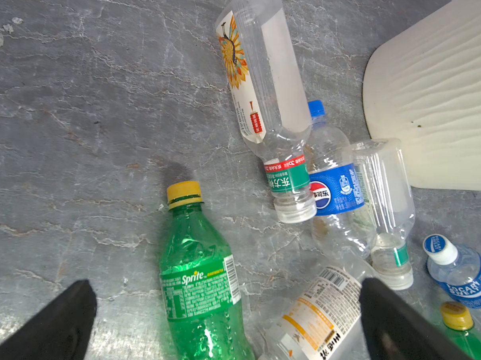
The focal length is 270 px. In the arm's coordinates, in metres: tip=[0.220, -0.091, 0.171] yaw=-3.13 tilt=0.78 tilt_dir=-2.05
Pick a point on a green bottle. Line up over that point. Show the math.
Green bottle: pixel (198, 278)
Spot straight below the gripper: (140, 241)
Gap right in the picture ≈ 0.034 m
Gap up in the picture ≈ -0.020 m
Picture right, in the arm's axes = (cos(yaw), sin(yaw)) = (cos(-3.13), sin(-3.13)) = (-1.000, -0.012)
Picture up, in the arm's axes = (-sin(yaw), cos(yaw)) = (0.012, -1.000)
Move = gap right × picture right + gap up × picture up = 0.034 × (-1.000, -0.012) + (-0.020) × (0.012, -1.000) = (-0.034, 0.020) m
Target = tip + move = (0.220, -0.091) + (-0.034, 0.020) = (0.186, -0.071) m
Length of the move = √((-0.034)² + 0.020²) = 0.039 m
Lined up to begin with (within 0.02 m)? 0.039 ≥ 0.02, so no
